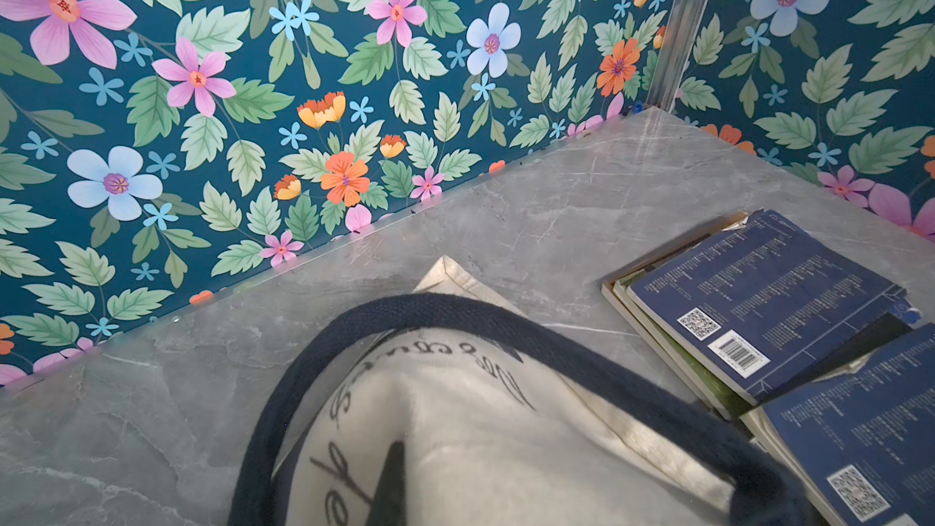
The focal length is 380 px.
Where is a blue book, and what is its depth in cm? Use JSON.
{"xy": [775, 308], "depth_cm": 36.0}
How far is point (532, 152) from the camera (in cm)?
66.8
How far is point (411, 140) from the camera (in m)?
0.56
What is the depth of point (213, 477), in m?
0.38
